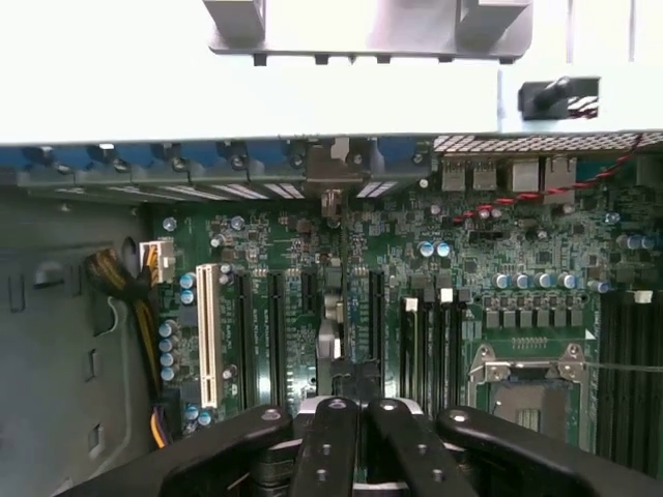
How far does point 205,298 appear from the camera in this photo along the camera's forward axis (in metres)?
0.241

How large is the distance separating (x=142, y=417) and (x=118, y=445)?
0.083 ft

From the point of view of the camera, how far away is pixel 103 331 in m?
0.206

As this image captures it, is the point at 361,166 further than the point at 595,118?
Yes

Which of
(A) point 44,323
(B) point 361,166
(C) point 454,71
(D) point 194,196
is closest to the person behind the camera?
(C) point 454,71

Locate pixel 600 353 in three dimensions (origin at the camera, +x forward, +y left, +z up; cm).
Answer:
(25.2, -16.9, -6.3)

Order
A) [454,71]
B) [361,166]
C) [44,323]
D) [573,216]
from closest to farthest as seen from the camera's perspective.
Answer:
[454,71] < [361,166] < [44,323] < [573,216]

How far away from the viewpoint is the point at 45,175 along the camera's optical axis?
140 millimetres

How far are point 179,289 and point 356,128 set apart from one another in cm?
18.9

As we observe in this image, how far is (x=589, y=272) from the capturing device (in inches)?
9.82

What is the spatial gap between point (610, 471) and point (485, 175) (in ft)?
0.587

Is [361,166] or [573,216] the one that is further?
[573,216]

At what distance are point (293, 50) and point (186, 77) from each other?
7.05 inches

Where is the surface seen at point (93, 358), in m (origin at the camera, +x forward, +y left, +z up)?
(0.197, 0.116, -0.051)

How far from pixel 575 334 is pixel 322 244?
167 millimetres

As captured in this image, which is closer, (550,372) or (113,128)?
(113,128)

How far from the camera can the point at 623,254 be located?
0.249 metres

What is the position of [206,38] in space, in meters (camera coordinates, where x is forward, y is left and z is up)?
(0.254, 0.078, 0.135)

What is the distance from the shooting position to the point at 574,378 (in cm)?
25.1

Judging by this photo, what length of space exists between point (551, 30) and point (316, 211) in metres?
0.191

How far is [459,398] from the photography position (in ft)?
0.829

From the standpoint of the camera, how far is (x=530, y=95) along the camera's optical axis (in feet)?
0.319

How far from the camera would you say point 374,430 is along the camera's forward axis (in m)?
0.102
